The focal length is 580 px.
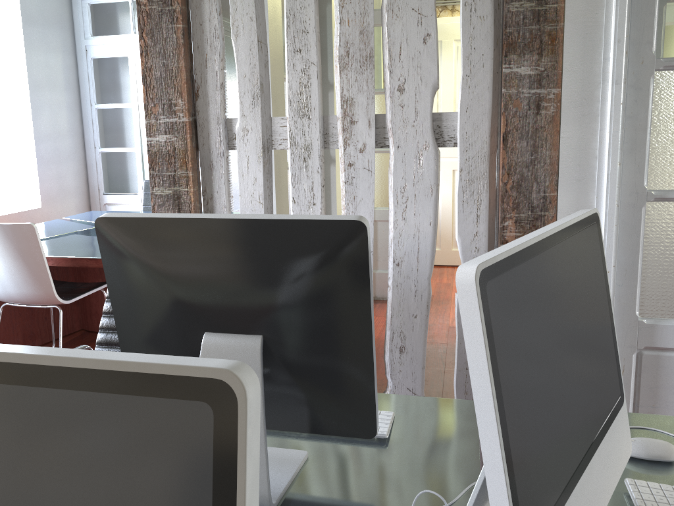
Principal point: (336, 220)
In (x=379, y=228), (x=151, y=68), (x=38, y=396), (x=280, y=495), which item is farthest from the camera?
(x=379, y=228)

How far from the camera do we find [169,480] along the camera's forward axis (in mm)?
360

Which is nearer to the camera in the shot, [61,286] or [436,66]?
[436,66]

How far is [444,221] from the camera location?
5.50m

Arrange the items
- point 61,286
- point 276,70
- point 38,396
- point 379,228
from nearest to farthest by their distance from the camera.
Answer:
point 38,396 → point 276,70 → point 61,286 → point 379,228

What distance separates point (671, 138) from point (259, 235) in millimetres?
1515

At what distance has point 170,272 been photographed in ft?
3.26

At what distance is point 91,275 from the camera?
154 inches

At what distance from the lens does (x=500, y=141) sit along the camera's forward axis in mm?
1962

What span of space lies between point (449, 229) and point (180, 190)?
3.71 metres

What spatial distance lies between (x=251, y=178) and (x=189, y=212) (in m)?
0.27

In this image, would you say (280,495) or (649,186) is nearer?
(280,495)

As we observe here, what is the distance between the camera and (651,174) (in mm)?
1879

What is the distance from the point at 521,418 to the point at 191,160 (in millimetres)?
1743

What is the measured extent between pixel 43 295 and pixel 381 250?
7.84ft

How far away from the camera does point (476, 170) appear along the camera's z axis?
1980 millimetres

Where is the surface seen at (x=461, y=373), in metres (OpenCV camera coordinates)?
(0.45, 0.55, 2.11)

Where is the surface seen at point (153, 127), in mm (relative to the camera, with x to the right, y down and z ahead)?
(-681, -345, 2164)

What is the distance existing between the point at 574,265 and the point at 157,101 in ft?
5.66

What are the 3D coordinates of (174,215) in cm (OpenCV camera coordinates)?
(-28, -1, 99)

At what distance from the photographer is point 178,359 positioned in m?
0.37

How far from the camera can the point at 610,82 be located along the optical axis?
1.79m
